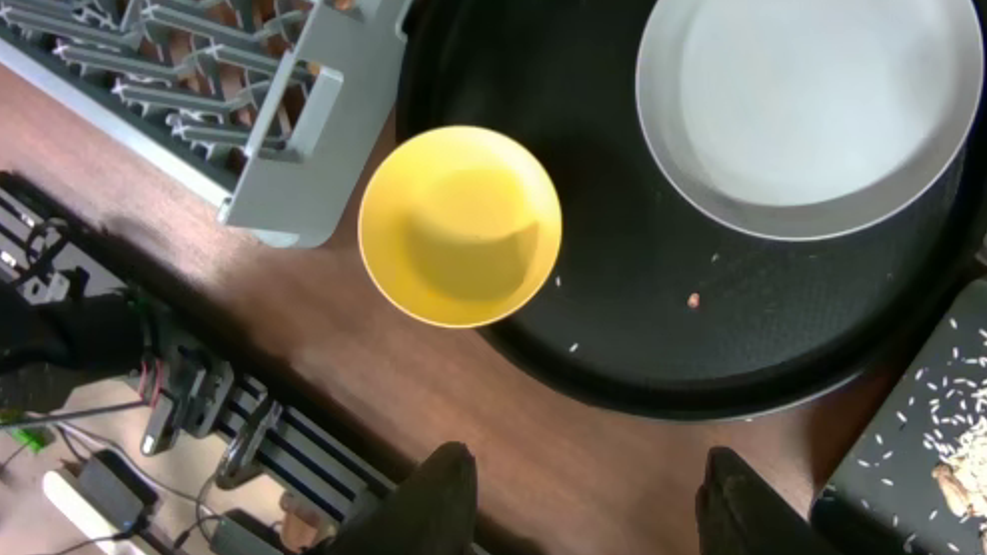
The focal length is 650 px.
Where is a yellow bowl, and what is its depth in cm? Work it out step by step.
Location: (460, 208)
Edges: (358, 226), (560, 226)
Apparent size = 560 - 358 = 202 px
True size: about 12.1 cm
Distance = focal length * true size / apparent size = 650 * 12.1 / 202 = 38.9 cm
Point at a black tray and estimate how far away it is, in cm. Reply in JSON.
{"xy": [528, 28], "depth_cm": 42.6}
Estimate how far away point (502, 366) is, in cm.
44.6
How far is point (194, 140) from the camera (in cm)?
46.1
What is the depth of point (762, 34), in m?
0.388
